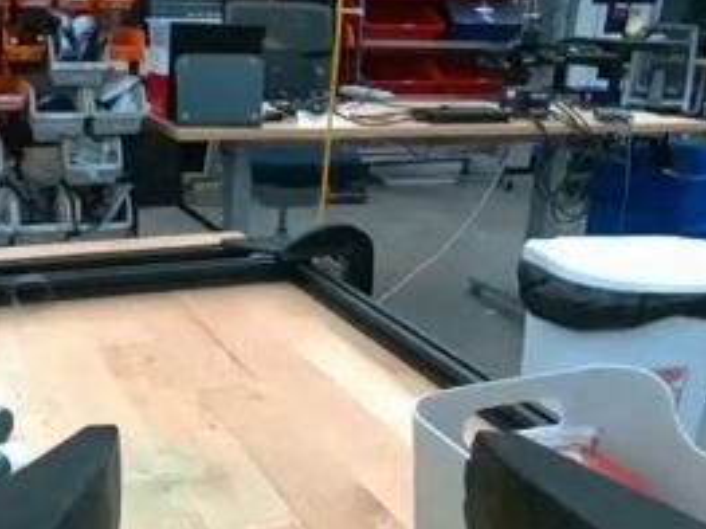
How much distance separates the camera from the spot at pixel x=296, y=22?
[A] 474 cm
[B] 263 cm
[B]
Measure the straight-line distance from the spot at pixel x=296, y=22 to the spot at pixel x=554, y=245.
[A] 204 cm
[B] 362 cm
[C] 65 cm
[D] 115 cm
[D]
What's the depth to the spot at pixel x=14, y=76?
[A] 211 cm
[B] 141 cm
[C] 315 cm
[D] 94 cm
[A]
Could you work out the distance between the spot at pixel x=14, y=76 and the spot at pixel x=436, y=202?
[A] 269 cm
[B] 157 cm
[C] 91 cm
[A]
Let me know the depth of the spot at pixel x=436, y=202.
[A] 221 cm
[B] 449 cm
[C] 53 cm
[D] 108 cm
[B]
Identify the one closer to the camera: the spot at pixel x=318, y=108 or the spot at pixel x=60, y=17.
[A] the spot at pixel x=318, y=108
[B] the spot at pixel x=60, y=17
[B]
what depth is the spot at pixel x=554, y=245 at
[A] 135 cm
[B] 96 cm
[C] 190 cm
[C]
